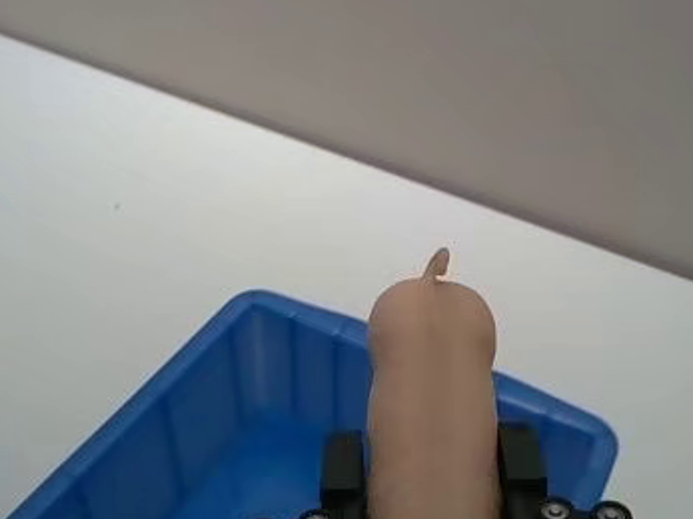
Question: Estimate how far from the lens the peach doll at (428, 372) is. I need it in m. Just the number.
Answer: 0.166

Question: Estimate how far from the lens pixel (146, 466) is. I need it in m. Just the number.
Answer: 0.320

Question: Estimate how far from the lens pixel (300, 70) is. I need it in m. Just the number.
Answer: 0.574

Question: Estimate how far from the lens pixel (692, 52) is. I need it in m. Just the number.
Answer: 0.415

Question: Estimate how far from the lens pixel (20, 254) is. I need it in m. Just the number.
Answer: 0.494

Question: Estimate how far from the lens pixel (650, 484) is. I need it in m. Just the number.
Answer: 0.364

